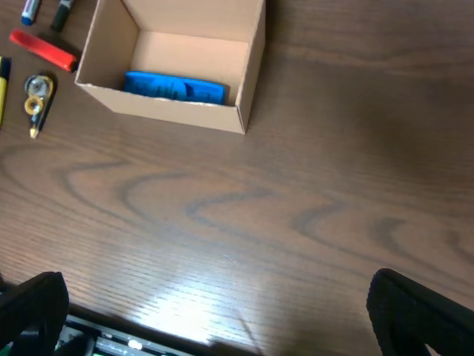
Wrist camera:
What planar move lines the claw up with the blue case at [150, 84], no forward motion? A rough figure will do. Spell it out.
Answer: Left three inches; up zero inches.
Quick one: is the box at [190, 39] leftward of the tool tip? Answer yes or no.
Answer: Yes.
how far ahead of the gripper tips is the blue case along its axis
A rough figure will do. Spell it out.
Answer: Fourteen inches.
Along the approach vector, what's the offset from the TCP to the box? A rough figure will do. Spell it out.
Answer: Seventeen inches.
